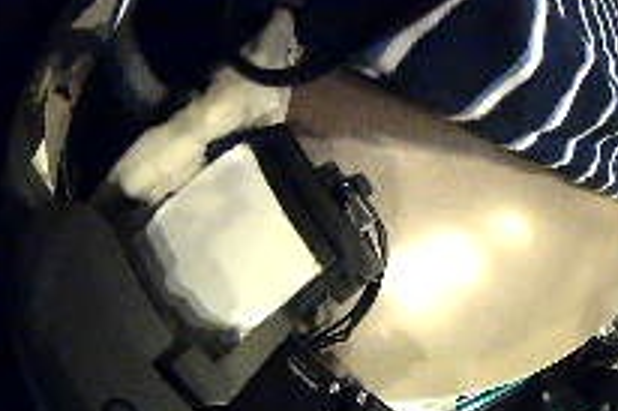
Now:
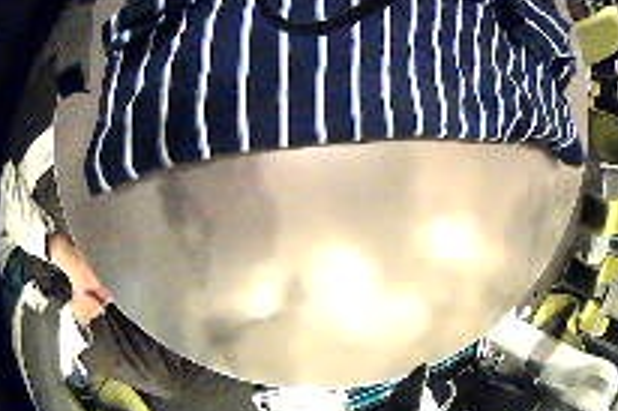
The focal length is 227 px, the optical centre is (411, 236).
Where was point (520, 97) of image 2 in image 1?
out of view
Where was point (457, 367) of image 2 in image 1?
[578, 352]
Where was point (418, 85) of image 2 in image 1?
out of view
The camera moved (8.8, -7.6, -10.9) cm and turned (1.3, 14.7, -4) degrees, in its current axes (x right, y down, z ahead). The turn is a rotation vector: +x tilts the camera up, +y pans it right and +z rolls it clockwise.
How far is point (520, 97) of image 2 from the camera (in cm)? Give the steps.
In image 1: out of view, so can't triangulate
Depth: about 23.0 cm
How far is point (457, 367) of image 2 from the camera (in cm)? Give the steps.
In image 1: (578, 352)
Lens distortion: too large to triangulate
Depth: about 49.1 cm
